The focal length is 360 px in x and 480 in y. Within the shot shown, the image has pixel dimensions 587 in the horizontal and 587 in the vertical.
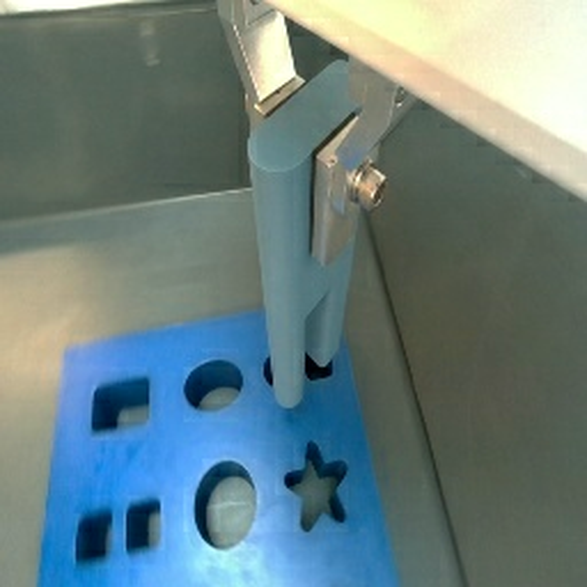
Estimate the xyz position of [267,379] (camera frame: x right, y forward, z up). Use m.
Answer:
(-0.016, 0.297, -0.054)

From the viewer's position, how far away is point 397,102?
0.097 meters

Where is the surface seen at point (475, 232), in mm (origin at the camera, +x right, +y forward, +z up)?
(166, 313, 40)

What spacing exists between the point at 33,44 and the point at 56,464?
271mm

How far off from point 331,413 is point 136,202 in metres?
0.292

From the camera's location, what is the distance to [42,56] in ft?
1.048

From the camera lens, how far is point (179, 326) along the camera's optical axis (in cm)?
30.0

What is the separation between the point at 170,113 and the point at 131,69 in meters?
0.045

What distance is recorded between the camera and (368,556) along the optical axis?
239mm

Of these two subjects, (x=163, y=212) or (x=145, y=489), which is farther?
(x=163, y=212)

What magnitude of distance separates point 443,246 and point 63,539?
0.349m

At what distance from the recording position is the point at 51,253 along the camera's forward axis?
1.265 ft

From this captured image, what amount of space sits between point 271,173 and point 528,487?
0.261 m

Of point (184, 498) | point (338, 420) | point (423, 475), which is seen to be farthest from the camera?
point (423, 475)

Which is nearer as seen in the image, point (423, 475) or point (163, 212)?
point (423, 475)

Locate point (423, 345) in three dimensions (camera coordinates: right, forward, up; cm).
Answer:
(12.6, 33.2, -3.6)

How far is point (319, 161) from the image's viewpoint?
116 mm

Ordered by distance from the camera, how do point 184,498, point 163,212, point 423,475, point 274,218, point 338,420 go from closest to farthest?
point 274,218 < point 184,498 < point 338,420 < point 423,475 < point 163,212

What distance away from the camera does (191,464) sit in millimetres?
259

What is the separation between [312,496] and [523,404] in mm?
170

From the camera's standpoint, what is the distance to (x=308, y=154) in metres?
0.115

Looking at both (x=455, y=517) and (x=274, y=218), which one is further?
(x=455, y=517)

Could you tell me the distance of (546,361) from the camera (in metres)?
0.258
